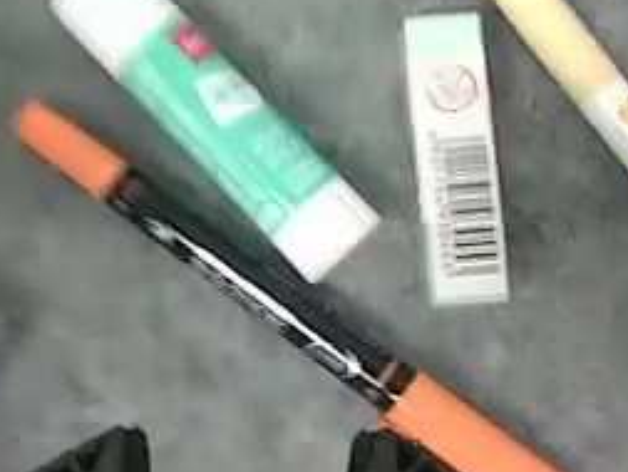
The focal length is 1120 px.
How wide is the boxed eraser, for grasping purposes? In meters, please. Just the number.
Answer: 0.016
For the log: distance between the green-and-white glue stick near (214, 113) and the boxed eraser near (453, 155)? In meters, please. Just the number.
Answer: 0.048
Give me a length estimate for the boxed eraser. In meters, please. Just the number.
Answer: 0.060
